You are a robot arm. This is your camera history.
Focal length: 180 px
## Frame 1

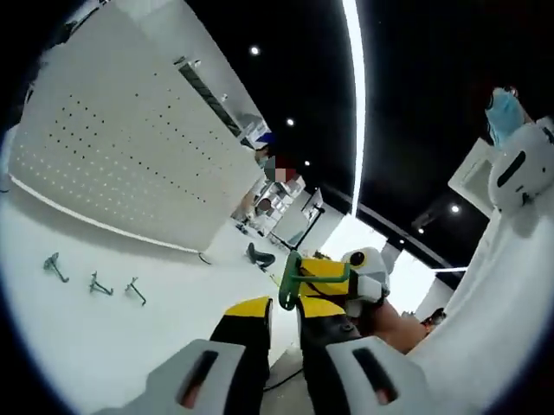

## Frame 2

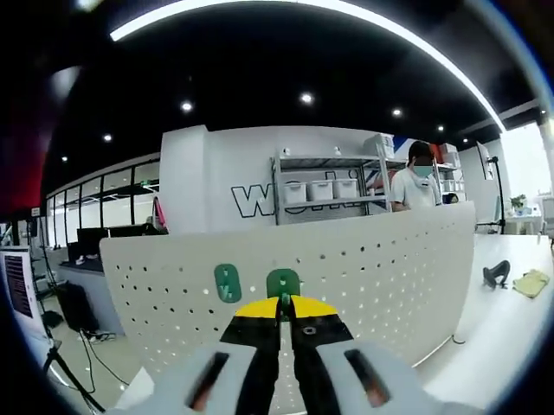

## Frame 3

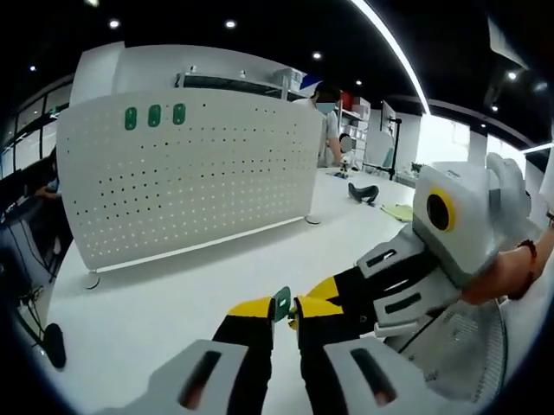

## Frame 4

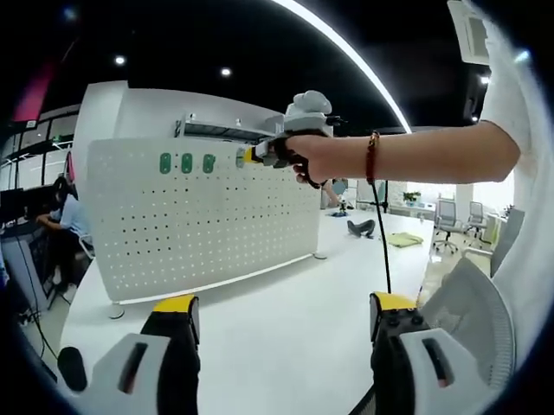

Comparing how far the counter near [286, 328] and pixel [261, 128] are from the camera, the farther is pixel [261, 128].
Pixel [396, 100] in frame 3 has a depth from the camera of 3.8 metres.
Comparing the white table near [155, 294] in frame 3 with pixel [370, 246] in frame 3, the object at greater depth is pixel [370, 246] in frame 3.
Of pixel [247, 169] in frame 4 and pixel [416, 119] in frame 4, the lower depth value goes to pixel [247, 169] in frame 4.
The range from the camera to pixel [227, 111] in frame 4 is 2.7 metres.
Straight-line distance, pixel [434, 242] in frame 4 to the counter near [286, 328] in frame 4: 4.0 metres.
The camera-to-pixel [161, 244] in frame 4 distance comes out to 0.3 metres.
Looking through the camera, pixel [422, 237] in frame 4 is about 0.9 metres away.
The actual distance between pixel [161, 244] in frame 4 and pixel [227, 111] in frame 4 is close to 3.1 metres.
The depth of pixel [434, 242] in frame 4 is 2.7 metres.
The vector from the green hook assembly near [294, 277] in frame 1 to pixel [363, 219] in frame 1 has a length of 6.1 metres.
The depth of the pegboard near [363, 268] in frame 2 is 0.2 metres.
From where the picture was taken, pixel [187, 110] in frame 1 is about 0.3 metres away.
